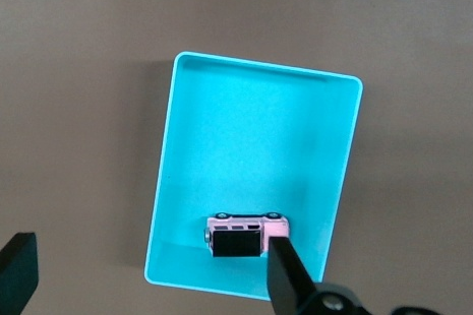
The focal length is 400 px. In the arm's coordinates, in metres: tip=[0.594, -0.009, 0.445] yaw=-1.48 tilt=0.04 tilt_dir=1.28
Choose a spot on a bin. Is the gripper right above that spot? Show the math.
Bin: pixel (188, 161)
Where the gripper would land: (183, 111)
Error right in the picture ≈ 0.007 m
Error up in the picture ≈ -0.077 m
Picture right, in the arm's axes = (cos(yaw), sin(yaw)) = (cos(-1.48), sin(-1.48)) = (0.091, -0.996)
Picture up, in the arm's axes = (-sin(yaw), cos(yaw)) = (0.996, 0.091)
Move = error right × picture right + error up × picture up = 0.007 × (0.091, -0.996) + (-0.077) × (0.996, 0.091) = (-0.076, -0.014) m
Target = tip + move = (0.594, -0.009) + (-0.076, -0.014) = (0.518, -0.023) m
Length of the move = √((-0.076)² + (-0.014)²) = 0.077 m
Lined up (within 0.02 m)? 0.077 ≥ 0.02, so no
